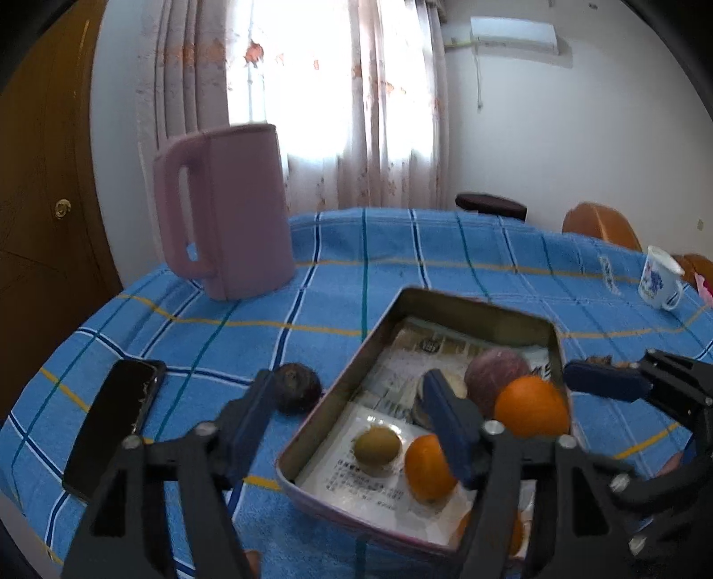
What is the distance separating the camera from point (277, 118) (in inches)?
33.54

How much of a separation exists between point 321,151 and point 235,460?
129.5 cm

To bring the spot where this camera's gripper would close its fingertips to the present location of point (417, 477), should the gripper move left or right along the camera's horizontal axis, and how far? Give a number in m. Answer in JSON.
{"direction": "right", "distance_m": 0.036}

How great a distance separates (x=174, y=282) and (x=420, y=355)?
32.5 centimetres

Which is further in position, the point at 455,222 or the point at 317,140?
the point at 317,140

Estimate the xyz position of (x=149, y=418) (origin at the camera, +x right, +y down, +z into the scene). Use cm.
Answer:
(-16.3, 9.4, 16.4)

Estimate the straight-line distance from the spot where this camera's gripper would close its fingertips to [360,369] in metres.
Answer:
0.060

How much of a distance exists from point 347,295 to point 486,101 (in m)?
2.610

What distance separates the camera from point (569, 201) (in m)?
1.667

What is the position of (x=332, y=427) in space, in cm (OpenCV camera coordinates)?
(-1.1, 8.3, 17.1)

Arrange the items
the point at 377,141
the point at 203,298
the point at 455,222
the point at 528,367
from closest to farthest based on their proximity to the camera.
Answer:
the point at 528,367 → the point at 203,298 → the point at 455,222 → the point at 377,141

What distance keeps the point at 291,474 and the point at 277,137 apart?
0.348 meters

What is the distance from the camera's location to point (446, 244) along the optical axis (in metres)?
0.389

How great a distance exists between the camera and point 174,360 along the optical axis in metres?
0.222

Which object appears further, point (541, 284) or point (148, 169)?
point (148, 169)

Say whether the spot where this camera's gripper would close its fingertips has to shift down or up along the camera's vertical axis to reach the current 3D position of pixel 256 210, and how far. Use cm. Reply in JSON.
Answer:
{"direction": "up", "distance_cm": 14.4}

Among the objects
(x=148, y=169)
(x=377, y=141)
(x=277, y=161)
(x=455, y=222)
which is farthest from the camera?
(x=377, y=141)

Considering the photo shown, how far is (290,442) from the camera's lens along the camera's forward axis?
4.57 inches

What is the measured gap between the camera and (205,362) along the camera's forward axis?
221 mm

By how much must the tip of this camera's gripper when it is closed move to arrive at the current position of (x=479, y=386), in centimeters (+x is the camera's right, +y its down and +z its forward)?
(8.5, 1.9, 2.7)

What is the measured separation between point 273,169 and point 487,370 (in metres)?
0.307

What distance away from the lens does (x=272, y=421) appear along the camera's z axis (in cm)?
17.5

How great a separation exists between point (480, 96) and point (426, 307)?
2.639m

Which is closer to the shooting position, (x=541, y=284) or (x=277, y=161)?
(x=277, y=161)

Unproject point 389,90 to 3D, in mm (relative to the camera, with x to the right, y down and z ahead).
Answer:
(249, -1318, 1278)

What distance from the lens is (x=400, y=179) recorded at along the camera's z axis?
1.671 metres

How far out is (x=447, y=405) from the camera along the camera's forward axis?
0.088 metres
